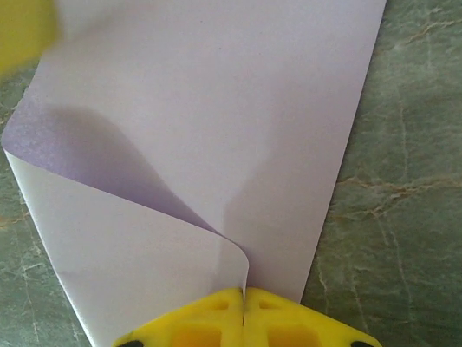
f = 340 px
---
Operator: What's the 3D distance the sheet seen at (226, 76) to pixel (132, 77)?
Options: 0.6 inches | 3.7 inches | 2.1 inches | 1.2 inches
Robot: 1.2 inches
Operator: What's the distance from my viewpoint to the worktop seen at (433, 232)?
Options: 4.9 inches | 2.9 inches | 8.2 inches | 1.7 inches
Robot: 2.9 inches
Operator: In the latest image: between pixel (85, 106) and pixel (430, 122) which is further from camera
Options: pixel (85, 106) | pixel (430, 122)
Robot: pixel (85, 106)
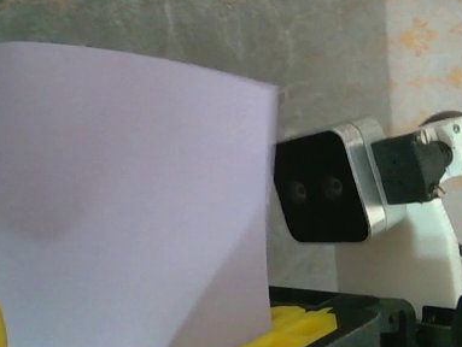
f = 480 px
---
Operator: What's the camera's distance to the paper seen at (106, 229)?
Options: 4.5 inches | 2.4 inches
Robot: 4.5 inches
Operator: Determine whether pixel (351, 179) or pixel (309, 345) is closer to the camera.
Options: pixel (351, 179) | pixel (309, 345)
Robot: pixel (309, 345)
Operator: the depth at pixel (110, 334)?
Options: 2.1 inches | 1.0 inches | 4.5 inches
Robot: 4.5 inches
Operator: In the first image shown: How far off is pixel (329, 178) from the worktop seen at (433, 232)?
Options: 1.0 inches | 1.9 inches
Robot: 1.0 inches
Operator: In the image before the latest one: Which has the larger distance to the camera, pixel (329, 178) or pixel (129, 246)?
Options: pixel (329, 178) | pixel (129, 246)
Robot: pixel (129, 246)
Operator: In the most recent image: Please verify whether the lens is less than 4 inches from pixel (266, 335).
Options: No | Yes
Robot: No
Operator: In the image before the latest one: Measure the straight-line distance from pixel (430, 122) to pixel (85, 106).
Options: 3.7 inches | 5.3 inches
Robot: 3.7 inches
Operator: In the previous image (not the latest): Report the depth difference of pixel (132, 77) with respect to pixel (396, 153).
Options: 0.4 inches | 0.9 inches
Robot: 0.9 inches
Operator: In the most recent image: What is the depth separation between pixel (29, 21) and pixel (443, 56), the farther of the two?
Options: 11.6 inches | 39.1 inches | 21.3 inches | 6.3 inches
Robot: 21.3 inches
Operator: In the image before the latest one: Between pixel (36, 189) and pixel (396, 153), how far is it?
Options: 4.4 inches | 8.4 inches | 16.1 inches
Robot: 4.4 inches
